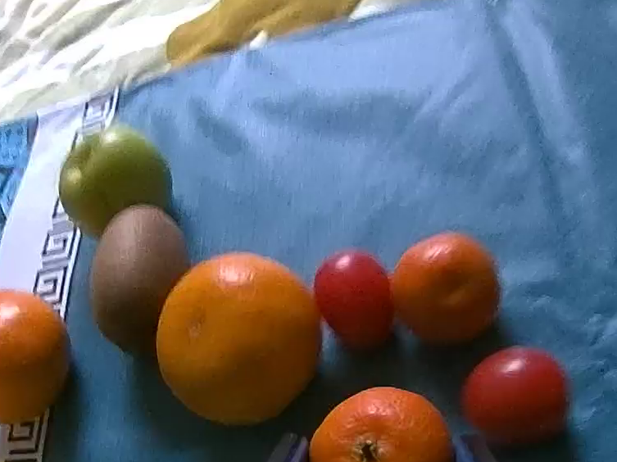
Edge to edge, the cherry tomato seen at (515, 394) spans 3.4 cm.
